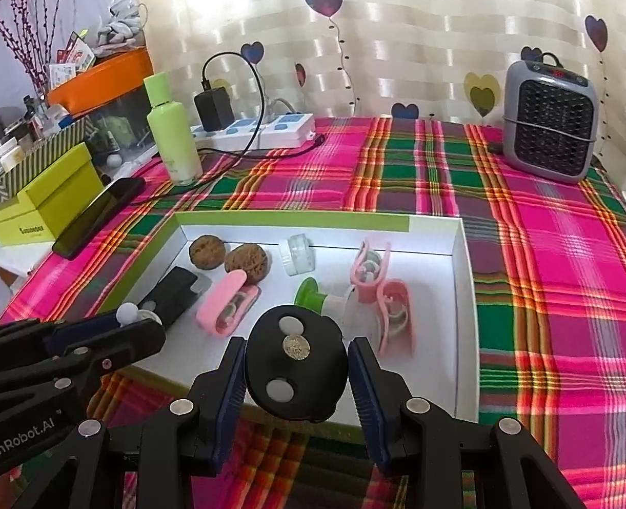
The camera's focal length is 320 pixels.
Input: Please determine how far apart point (364, 301) and the round black disc @ (296, 363) are. Measure in mm. Number only.
Output: 95
Input: Camera distance of the round black disc @ (296, 363) (mm)? Number only.
Output: 106
Input: Compare point (46, 404) with point (397, 360): which one is closer to the camera?
Output: point (46, 404)
Input: Tell me the distance from the viewpoint to point (295, 46). Measure in mm. Number only.
Output: 448
Input: Quick one: depth of point (364, 301) (mm)? Number only.
Output: 193
Input: Order point (481, 272) and point (358, 178) by distance to the camera: which is closest?
Output: point (481, 272)
Input: Tell me how far into the scene point (300, 390) sits, measured from the camera. Measure in mm. Number only.
Output: 102
Input: I'm wondering how far point (358, 178) is from point (481, 272). Measure in mm. Number only.
Output: 167
